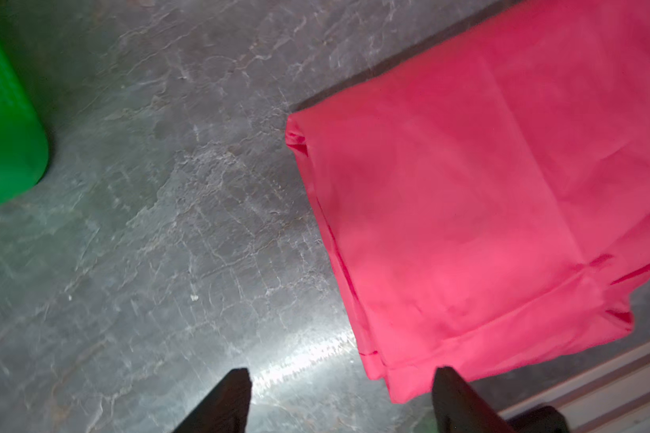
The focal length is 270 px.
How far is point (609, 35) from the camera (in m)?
0.171
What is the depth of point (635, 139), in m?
0.174
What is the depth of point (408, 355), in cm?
18.1
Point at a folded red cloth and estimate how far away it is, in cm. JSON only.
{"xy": [497, 206], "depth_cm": 17.5}
